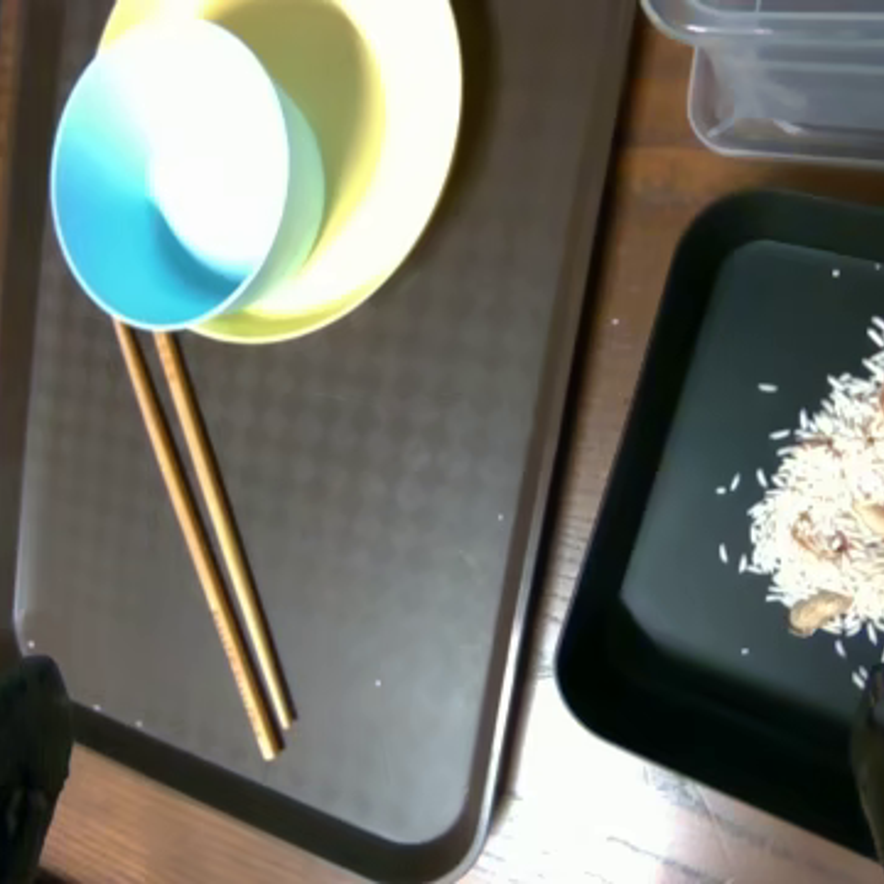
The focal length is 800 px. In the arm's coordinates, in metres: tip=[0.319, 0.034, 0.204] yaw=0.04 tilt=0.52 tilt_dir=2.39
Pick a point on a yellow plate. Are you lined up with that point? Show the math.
Yellow plate: at (357, 57)
Where the gripper would land: (673, 501)
Gap right in the image ~ -0.127 m
Gap up in the image ~ 0.175 m
Image right, in the arm's axes = (cos(yaw), sin(yaw)) = (cos(0.04), sin(0.04)) = (0.999, 0.040)
Image up, in the arm's axes = (-sin(yaw), cos(yaw)) = (-0.040, 0.999)
Move = gap right * image right + gap up * image up = -0.127 * (0.999, 0.040) + 0.175 * (-0.040, 0.999) = (-0.134, 0.170) m
Goal = tip + move = (0.319, 0.034) + (-0.134, 0.170) = (0.185, 0.204) m
Distance to move = sqrt((-0.134)**2 + 0.170**2) = 0.216 m
Lined up (within 0.02 m)? 0.216 >= 0.02, so no
